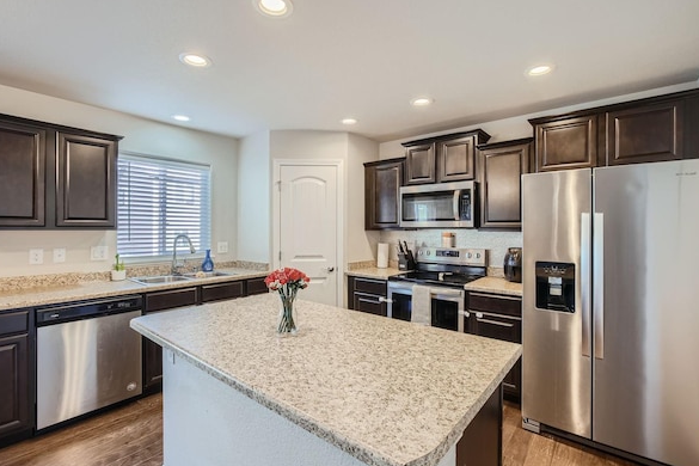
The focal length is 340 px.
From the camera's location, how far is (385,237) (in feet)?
14.1

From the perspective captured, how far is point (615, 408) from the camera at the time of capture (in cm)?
209

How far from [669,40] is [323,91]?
219 centimetres

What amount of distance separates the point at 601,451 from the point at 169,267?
3.96m

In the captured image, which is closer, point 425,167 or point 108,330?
point 108,330

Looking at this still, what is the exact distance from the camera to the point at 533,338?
2393mm

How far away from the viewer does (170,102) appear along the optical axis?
9.67 ft

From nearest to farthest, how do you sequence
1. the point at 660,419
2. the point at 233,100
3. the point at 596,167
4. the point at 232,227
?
1. the point at 660,419
2. the point at 596,167
3. the point at 233,100
4. the point at 232,227

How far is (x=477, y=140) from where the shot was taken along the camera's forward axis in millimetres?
3256

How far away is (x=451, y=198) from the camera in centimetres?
342

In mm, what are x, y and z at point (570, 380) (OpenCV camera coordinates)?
(1470, 981, 2243)

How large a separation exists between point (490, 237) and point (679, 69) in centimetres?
182

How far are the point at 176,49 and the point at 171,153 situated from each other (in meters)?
1.78

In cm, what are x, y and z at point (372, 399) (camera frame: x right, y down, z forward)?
(7, 48, 97)

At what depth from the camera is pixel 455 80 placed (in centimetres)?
250

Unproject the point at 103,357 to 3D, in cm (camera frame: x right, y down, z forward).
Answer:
(-186, 94, 257)

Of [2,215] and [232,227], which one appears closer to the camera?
[2,215]

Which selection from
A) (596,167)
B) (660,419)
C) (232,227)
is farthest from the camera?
(232,227)

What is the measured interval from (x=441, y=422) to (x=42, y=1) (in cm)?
247

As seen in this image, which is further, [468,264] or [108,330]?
[468,264]

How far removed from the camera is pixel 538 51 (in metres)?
2.08

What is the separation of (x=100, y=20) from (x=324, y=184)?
236cm

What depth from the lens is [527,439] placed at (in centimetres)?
234
